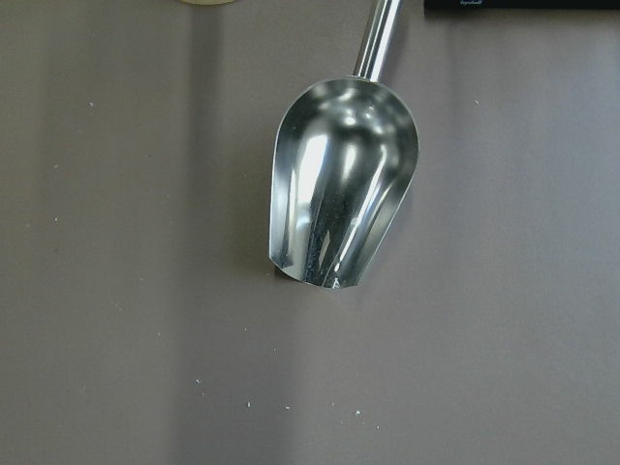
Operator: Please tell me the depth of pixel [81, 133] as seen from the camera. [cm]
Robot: 35.9
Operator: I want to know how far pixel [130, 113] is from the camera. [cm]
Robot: 35.8
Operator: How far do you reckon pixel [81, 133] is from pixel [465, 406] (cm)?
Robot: 36.3
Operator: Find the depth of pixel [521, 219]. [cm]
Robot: 33.3
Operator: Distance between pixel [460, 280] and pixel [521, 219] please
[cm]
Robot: 6.4
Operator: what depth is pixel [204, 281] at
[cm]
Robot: 34.6
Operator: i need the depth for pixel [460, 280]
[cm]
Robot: 33.3
